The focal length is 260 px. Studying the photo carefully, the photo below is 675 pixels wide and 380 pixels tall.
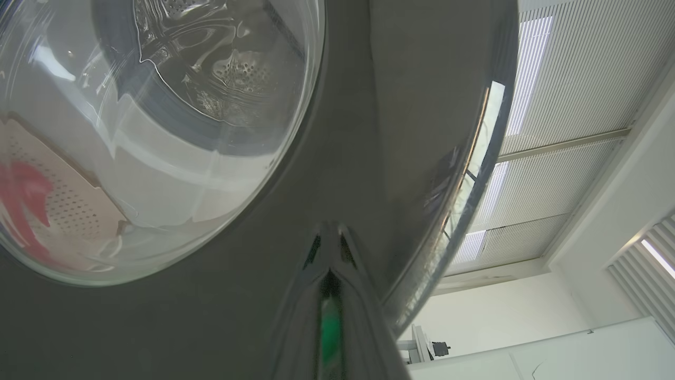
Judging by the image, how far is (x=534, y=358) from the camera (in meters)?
1.289
